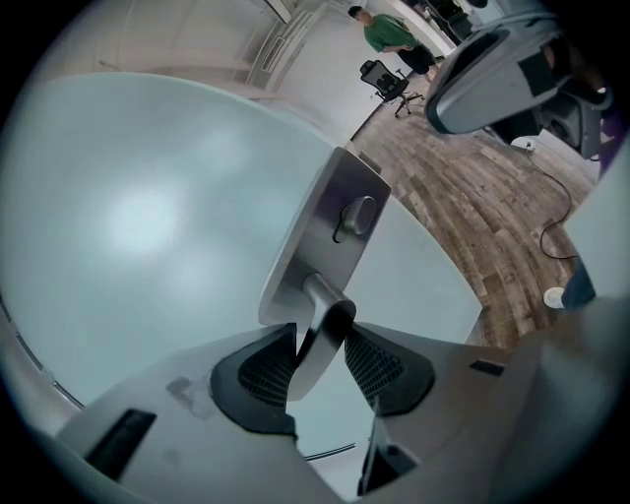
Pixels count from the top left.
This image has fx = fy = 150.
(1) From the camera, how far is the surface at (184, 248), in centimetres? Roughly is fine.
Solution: about 48 cm
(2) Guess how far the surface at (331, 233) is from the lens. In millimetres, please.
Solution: about 125 mm
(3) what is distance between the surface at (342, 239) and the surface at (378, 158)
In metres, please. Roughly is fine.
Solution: about 2.60 m
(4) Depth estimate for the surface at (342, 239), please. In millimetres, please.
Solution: about 128 mm
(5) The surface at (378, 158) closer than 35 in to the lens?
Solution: nope
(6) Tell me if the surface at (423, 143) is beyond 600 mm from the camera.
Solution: yep
